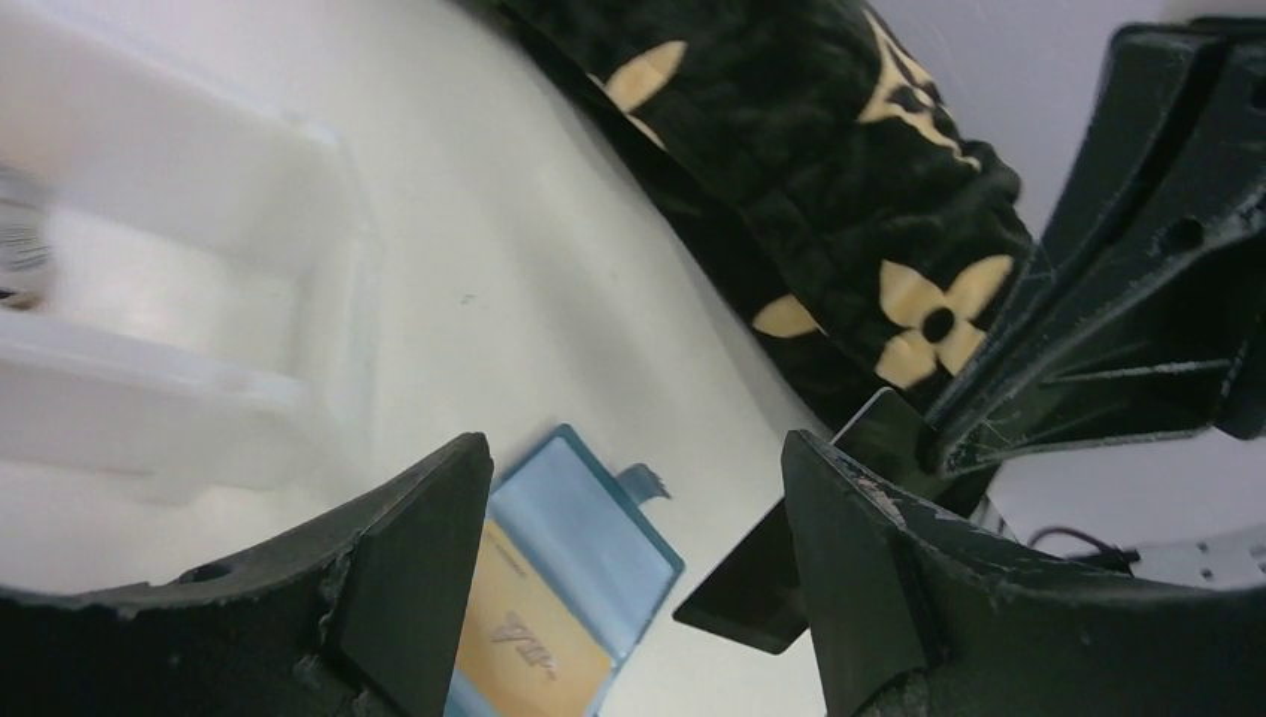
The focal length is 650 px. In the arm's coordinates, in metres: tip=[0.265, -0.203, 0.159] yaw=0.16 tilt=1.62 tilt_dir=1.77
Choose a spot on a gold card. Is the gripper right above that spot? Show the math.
Gold card: pixel (533, 663)
Spot straight below the gripper: (377, 634)
Error right in the image ≈ 0.062 m
Error up in the image ≈ 0.000 m
Image right, in the arm's axes = (cos(yaw), sin(yaw)) = (cos(0.16), sin(0.16)) = (0.987, 0.159)
Image up, in the arm's axes = (-sin(yaw), cos(yaw)) = (-0.159, 0.987)
Move = error right × image right + error up × image up = 0.062 × (0.987, 0.159) + 0.000 × (-0.159, 0.987) = (0.061, 0.010) m
Goal = tip + move = (0.265, -0.203) + (0.061, 0.010) = (0.326, -0.193) m
Length of the move = √(0.061² + 0.010²) = 0.062 m
Lined up (within 0.02 m)? 0.062 ≥ 0.02, so no
